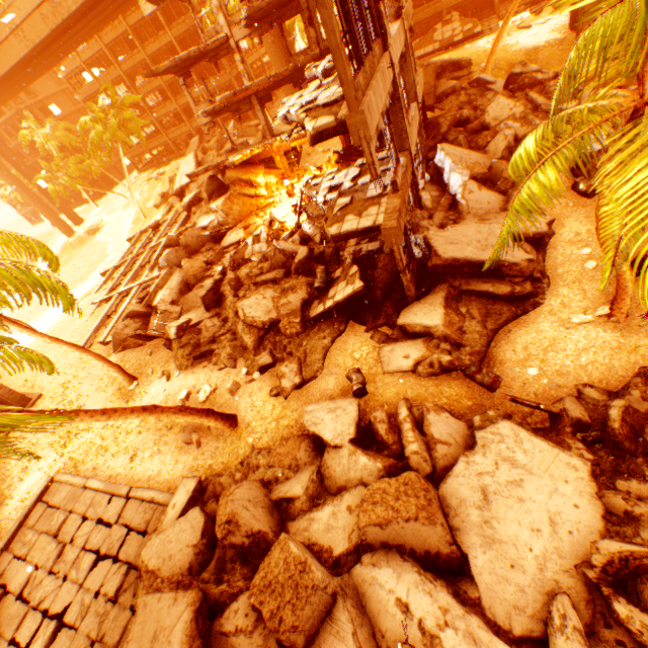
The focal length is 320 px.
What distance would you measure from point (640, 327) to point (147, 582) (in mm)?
14813

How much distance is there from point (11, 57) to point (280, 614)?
164ft

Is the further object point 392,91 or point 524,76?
point 524,76

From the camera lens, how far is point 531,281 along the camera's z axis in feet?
35.5

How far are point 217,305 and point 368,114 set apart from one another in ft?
38.2

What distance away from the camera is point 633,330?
9039 mm

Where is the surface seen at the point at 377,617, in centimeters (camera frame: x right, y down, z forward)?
(91, 501, 554)

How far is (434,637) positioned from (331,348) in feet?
27.6

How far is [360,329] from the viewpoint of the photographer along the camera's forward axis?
1263 centimetres

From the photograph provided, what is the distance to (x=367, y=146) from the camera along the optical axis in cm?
754

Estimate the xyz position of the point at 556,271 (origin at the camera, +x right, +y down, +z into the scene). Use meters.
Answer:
(7.83, -1.76, 10.92)

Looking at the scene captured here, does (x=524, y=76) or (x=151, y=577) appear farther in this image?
(x=524, y=76)

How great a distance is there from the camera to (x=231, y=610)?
20.5ft

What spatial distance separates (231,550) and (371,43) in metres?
13.4

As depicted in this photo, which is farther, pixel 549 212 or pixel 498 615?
pixel 549 212

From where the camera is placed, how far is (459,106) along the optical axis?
1942cm

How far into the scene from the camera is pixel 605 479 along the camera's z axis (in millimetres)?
7066

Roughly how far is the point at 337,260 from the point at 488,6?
4537cm

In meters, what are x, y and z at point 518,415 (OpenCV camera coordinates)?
(5.38, 2.53, 8.94)

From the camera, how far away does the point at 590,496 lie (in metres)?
6.62

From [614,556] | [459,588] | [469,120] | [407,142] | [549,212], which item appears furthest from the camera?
[469,120]

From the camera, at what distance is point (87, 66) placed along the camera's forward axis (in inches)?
1761

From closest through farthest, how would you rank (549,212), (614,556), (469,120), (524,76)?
(614,556), (549,212), (524,76), (469,120)
